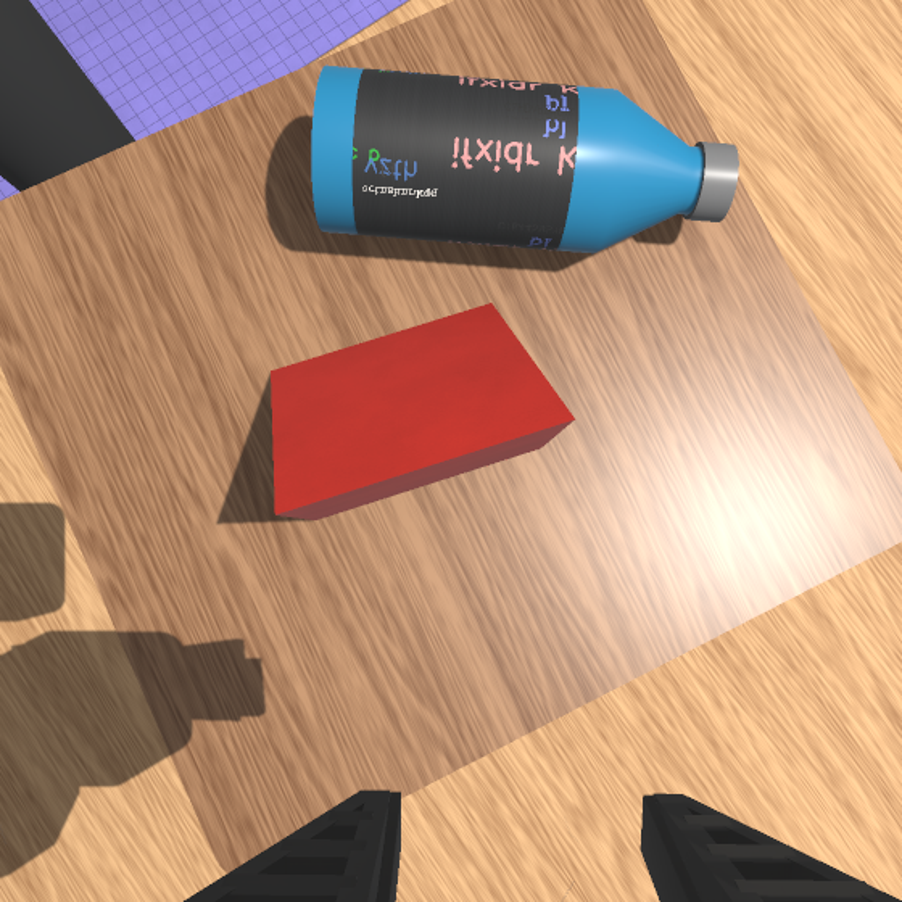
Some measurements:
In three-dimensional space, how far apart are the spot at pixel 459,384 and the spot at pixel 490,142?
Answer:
3.5 inches
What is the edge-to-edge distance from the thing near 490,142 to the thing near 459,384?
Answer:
1.0 inches
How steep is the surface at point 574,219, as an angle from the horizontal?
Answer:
61°
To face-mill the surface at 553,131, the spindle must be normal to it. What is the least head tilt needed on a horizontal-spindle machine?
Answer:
88°
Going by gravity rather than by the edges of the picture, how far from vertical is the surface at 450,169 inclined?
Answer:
58°
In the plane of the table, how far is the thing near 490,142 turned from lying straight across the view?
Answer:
4°
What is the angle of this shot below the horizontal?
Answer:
84°
